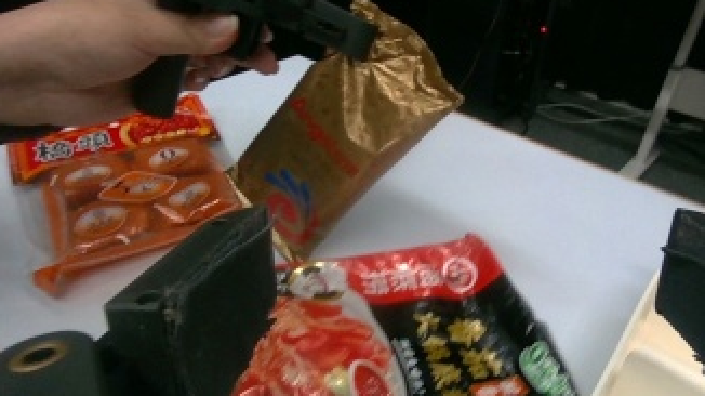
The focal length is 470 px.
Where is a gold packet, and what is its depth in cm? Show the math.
Pixel: (360, 109)
Opposite edges: (295, 89), (379, 174)
Apparent span = sqrt((379 - 295)**2 + (174 - 89)**2) = 120 px
Real span ~ 8.1 cm
Depth = focal length * real span / apparent span = 470 * 8.1 / 120 = 31.7 cm
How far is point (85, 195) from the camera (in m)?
0.40
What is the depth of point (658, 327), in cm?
32.1
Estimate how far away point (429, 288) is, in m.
0.34
